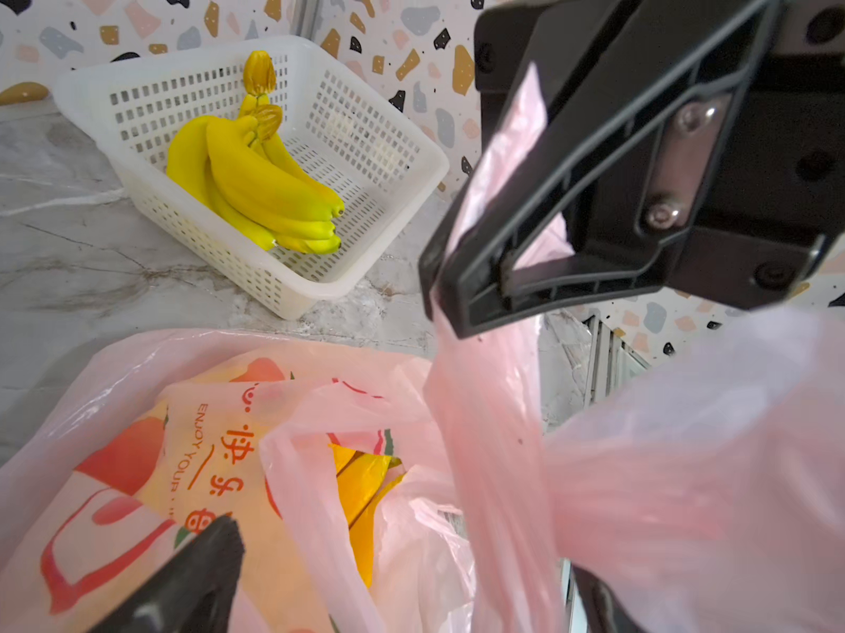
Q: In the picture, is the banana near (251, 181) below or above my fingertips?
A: above
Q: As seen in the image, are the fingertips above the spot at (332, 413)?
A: no
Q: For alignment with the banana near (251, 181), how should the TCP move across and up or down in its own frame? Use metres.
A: 0.141 metres to the left, 0.055 metres up
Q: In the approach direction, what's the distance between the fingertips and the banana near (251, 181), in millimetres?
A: 283 millimetres
